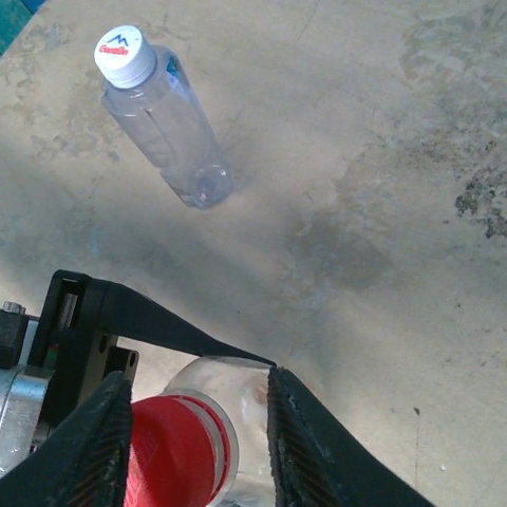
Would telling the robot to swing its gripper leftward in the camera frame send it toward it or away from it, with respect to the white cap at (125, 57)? toward it
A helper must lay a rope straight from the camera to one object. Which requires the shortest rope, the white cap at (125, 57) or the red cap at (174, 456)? the red cap
